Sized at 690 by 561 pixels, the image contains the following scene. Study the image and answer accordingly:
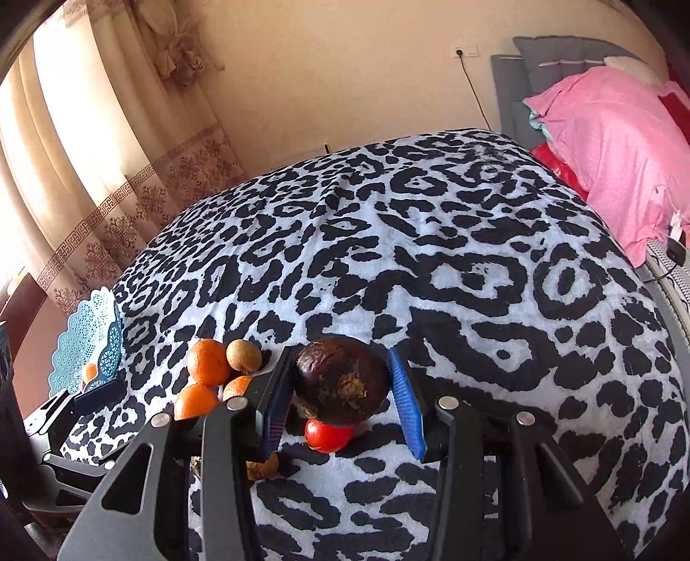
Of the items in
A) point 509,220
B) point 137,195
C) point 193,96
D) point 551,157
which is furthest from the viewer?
point 193,96

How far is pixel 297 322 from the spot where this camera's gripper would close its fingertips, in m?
0.097

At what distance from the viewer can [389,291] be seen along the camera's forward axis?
0.208 metres

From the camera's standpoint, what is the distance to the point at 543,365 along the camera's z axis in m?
0.128

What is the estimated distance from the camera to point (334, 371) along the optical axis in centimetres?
10.2

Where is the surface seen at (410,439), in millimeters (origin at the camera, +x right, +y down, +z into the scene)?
(22, 50, 73)

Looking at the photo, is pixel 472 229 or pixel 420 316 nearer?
pixel 420 316

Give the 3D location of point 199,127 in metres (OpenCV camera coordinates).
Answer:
(-0.853, -0.937, 1.206)

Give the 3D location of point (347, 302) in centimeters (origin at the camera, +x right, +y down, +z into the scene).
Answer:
(0.4, 1.4, 21.4)

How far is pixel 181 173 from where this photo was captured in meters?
1.082

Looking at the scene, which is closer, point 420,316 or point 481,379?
point 481,379

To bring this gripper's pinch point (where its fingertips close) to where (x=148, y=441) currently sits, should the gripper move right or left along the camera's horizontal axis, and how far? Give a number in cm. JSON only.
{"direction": "left", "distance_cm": 5.6}

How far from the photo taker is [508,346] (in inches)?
5.78

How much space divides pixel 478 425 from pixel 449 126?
1655 millimetres

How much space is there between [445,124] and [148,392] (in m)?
1.697

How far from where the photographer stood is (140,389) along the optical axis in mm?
219

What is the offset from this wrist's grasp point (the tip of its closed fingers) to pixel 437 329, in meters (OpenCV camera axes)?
(0.064, -0.006, 0.044)

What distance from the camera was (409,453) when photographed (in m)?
0.127

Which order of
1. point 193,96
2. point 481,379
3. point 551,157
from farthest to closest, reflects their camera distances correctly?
point 193,96
point 551,157
point 481,379

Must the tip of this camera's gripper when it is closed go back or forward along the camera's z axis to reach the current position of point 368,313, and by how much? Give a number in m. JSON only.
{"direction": "forward", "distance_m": 0.071}

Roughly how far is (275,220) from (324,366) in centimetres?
27.8

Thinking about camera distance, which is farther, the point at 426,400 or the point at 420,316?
the point at 420,316

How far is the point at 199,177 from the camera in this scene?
1.180 m

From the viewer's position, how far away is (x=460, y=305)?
0.179 metres

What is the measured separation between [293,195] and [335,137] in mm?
1293

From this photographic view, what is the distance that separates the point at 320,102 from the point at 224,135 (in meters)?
0.640

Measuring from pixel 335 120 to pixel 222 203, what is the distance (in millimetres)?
1211
